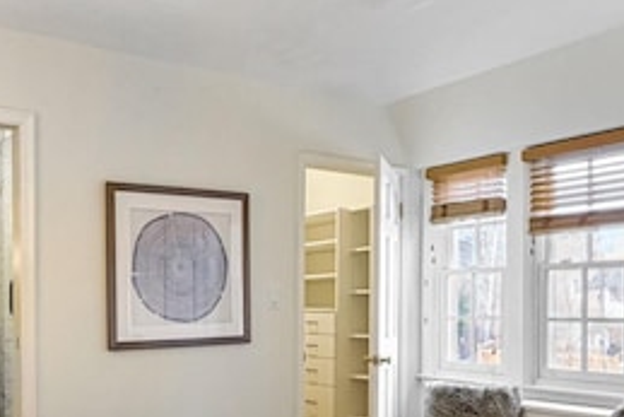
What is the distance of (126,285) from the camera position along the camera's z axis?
11.9ft

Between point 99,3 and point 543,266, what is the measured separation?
2727 mm

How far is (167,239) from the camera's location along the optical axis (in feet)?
12.4

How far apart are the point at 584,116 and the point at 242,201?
1.89m

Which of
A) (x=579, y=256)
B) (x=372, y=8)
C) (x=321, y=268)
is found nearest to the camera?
(x=372, y=8)

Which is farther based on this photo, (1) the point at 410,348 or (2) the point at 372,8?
(1) the point at 410,348

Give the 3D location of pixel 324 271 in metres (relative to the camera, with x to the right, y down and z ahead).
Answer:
(0.08, 0.49, 5.33)

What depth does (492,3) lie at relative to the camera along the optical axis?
11.2 ft

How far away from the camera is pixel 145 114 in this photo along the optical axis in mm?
3853

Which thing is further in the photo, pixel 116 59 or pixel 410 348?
pixel 410 348

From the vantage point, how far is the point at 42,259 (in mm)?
3392

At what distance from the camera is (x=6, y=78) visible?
3430 mm

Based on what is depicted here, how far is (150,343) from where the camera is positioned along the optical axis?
3644 millimetres

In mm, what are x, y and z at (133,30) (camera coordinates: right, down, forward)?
(-860, -826, 3533)

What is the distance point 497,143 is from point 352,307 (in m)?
1.52

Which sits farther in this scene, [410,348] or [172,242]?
[410,348]

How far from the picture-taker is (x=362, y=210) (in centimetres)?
517

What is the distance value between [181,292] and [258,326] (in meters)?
0.53

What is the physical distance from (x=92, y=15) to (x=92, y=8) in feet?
0.27

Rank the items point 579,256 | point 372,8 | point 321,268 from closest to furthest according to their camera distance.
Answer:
point 372,8 → point 579,256 → point 321,268

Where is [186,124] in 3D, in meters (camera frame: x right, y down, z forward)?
(-0.70, -0.44, 3.99)

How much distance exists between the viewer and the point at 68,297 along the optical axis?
11.3ft

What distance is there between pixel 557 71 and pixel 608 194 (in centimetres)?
73
